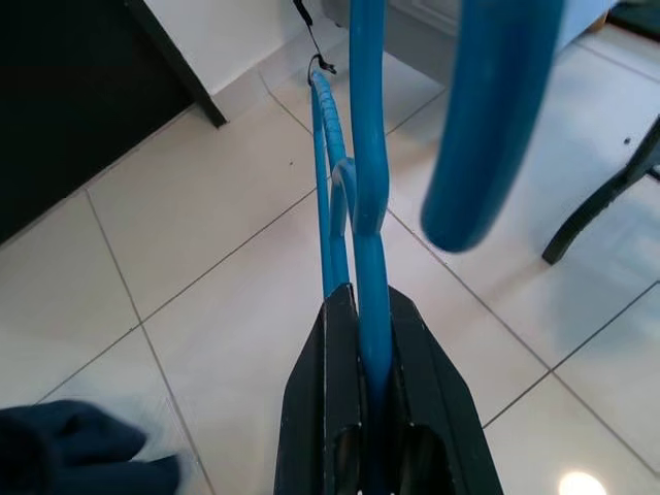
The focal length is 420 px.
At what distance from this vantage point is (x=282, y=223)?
0.916m

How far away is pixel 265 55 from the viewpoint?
111.4cm

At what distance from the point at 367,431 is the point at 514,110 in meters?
0.054

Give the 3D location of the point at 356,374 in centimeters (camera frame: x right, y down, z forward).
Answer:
(0.4, 2.3, 7.0)

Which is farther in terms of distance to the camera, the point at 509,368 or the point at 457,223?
the point at 509,368

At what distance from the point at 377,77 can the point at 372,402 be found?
0.059m

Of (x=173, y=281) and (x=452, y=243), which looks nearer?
(x=452, y=243)

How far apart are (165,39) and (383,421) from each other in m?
1.088

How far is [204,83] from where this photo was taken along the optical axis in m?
1.071

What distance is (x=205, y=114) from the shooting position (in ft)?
3.872

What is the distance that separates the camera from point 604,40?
0.967 meters

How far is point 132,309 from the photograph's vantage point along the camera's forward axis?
96.0 centimetres

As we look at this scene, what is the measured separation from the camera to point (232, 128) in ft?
3.607

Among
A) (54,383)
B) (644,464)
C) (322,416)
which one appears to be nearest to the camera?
(322,416)

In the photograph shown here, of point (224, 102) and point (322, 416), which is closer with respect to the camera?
point (322, 416)

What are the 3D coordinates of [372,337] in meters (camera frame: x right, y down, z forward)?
(0.008, 0.017, 0.075)

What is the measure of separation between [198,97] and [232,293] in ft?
1.881

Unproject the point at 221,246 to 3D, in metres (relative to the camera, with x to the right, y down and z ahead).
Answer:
(-0.244, 0.014, 0.940)

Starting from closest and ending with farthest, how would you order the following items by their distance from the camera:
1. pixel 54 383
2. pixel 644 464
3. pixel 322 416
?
pixel 322 416 < pixel 644 464 < pixel 54 383

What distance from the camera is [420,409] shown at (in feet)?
0.215

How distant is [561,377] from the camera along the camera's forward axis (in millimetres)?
667

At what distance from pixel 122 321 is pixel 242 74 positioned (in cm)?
67.9
